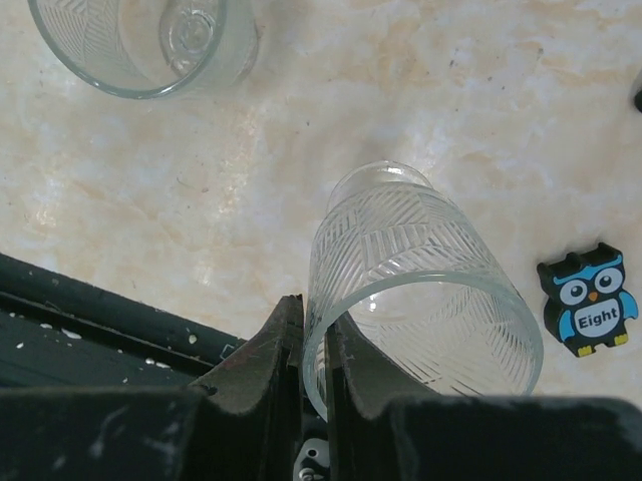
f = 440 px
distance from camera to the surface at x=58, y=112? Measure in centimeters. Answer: 26.6 cm
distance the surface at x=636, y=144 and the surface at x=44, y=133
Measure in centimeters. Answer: 37.1 cm
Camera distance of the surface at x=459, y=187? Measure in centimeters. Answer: 27.8 cm
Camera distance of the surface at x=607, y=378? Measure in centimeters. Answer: 31.9 cm
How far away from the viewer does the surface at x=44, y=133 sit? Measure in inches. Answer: 10.6 in
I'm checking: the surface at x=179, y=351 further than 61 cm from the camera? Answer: No
